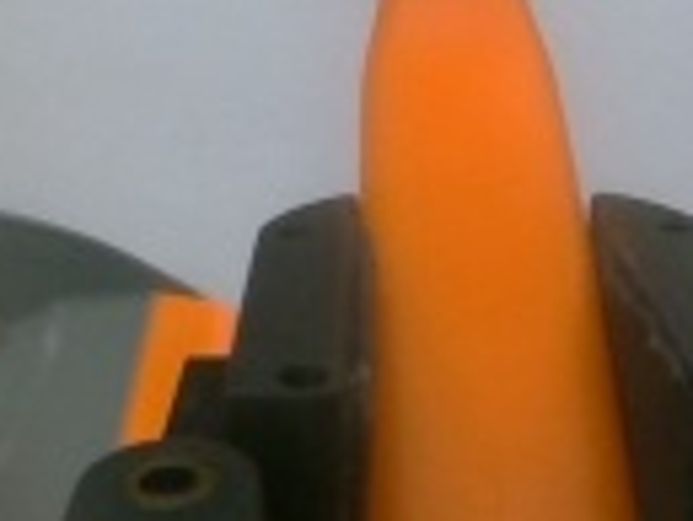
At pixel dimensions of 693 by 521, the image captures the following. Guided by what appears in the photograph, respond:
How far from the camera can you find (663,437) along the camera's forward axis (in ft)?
0.265

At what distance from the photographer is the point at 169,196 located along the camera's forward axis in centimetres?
26.6

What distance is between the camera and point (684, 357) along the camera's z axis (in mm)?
79

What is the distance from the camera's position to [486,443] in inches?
3.43

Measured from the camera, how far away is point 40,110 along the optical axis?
292mm

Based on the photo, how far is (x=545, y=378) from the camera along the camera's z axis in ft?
0.298

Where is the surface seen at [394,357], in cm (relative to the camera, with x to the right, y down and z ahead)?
(0.4, 0.8, 9.4)

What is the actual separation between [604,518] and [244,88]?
8.79 inches

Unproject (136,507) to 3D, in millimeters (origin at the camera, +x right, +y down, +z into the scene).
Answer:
(-12, 14, 69)

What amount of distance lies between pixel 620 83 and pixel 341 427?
8.97 inches

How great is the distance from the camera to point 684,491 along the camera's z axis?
0.077 meters

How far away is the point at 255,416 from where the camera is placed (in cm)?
7.7

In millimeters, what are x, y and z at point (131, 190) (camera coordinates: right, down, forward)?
(-49, -16, 268)

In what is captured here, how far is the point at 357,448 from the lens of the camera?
0.080 metres
